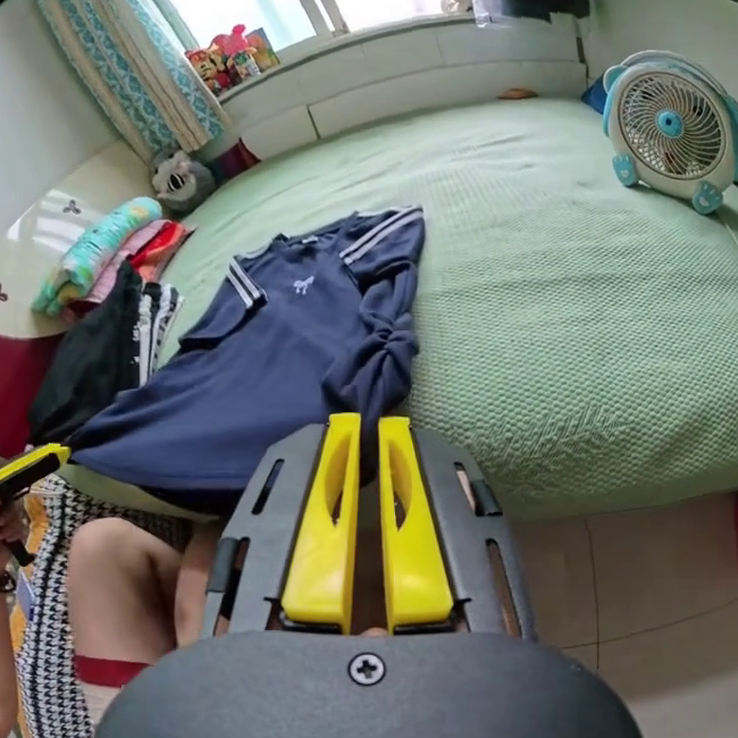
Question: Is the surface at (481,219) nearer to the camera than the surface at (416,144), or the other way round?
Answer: the surface at (481,219)

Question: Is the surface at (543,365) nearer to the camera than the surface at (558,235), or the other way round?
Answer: the surface at (543,365)

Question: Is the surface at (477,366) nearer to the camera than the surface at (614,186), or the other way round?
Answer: the surface at (477,366)

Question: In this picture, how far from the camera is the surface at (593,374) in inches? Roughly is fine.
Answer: 12 inches

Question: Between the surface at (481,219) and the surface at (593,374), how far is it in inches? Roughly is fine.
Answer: 14 inches

